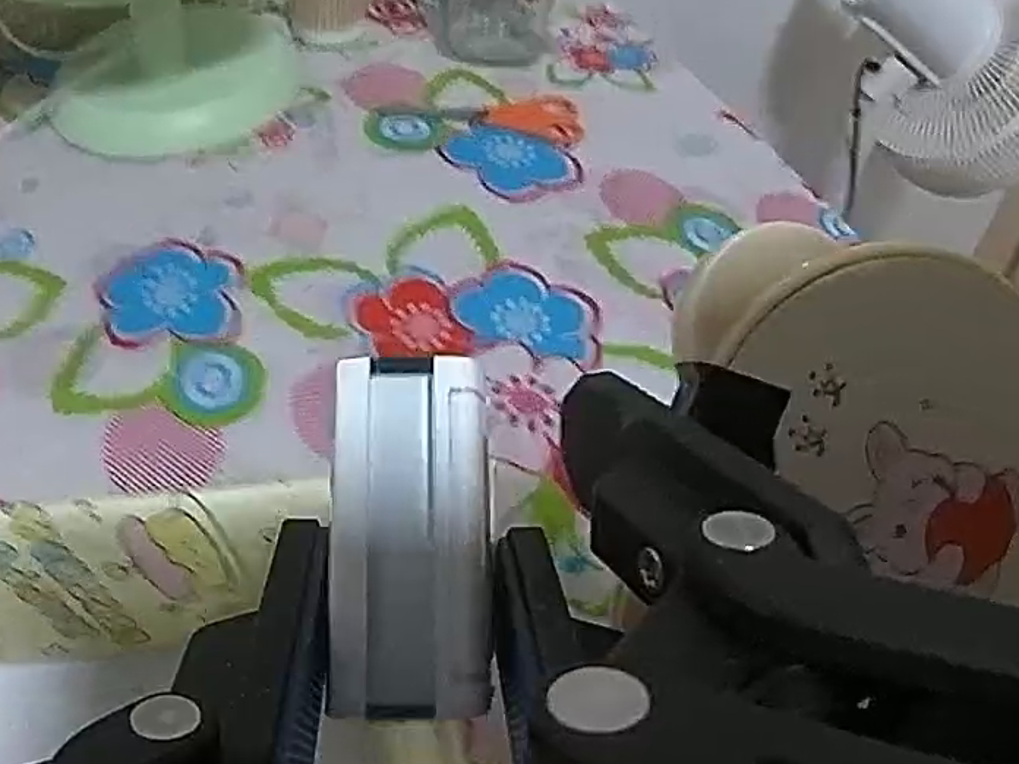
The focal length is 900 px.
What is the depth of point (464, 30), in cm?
59.8
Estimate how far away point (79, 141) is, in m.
0.531
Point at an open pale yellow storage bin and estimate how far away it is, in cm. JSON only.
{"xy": [41, 578], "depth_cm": 25.0}
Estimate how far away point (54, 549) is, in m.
0.243
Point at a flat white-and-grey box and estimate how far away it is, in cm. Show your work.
Location: (403, 536)
Edges: (409, 721), (412, 358)
Size in the image = sqrt((412 - 409)^2 + (721 - 358)^2) = 363 px
True size ≈ 4.4 cm
Distance = focal length * true size / size in the image = 900 * 4.4 / 363 = 10.9 cm
